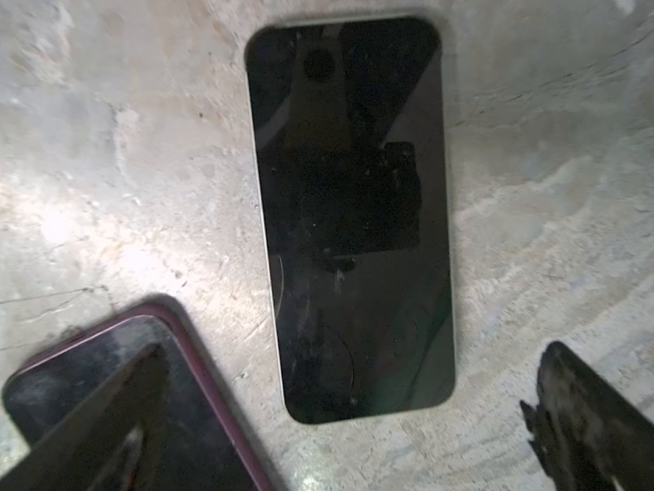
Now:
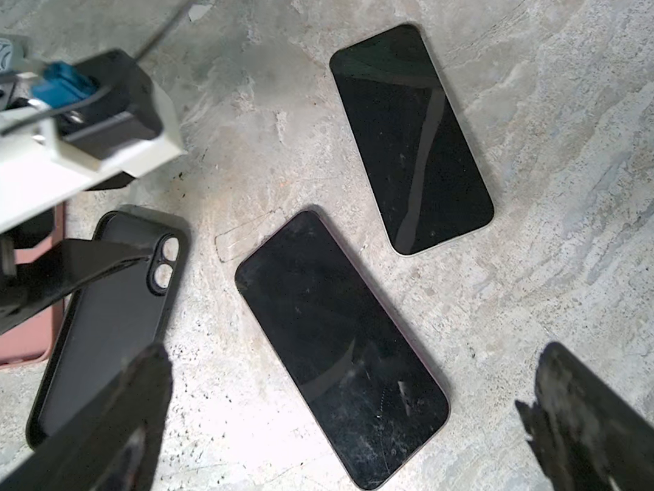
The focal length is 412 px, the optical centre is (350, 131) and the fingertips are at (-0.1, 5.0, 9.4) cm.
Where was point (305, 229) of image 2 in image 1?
[141, 344]
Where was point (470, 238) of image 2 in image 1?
[402, 412]
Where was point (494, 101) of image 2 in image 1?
[514, 210]
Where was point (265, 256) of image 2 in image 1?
[64, 375]
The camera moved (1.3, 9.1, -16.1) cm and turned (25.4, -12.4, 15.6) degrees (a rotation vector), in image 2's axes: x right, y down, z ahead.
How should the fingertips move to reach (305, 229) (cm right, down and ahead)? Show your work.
In image 1: (141, 344)
Lens distortion: small
With the camera's turn undone = (141, 344) rotated by (-25.4, 12.4, -15.6) degrees = (291, 697)
Disparity in y = 697 - 229 = 468 px
Pixels from centre = 697 - 131 = 566 px
Depth = (focal length * move down - pixels from centre * move ahead) / disparity = (412 * 9.1 - 566 * (-16.1)) / 468 = (3749.2 - (-9112.6)) / 468 = 12861.8 / 468 = 27.5 cm
Right of the camera: about -3.0 cm
Down from the camera: about 6.2 cm
Offset = (right, down, depth) - fingertips = (-3.0, 6.2, 27.5) - (-0.1, 5.0, 9.4) = (-2.9, 1.2, 18.1) cm
Is that point where the fingertips would close? no
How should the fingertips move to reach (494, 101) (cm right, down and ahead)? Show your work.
In image 1: (514, 210)
Lens distortion: small
With the camera's turn undone = (514, 210) rotated by (-25.4, 12.4, -15.6) degrees = (730, 375)
Disparity in y = 375 - 101 = 274 px
Pixels from centre = 375 - 131 = 244 px
Depth = (focal length * move down - pixels from centre * move ahead) / disparity = (412 * 9.1 - 244 * (-16.1)) / 274 = (3749.2 - (-3928.4)) / 274 = 7677.6 / 274 = 28.0 cm
Right of the camera = (x - centre x) * depth / focal length = (494 - 350) * 28.0 / 412 = 9.8 cm
Down from the camera = (y - centre y) * depth / focal length = (101 - 131) * 28.0 / 412 = -2.0 cm
Offset = (right, down, depth) - fingertips = (9.8, -2.0, 28.0) - (-0.1, 5.0, 9.4) = (9.9, -7.0, 18.6) cm
Is that point where the fingertips would close? no
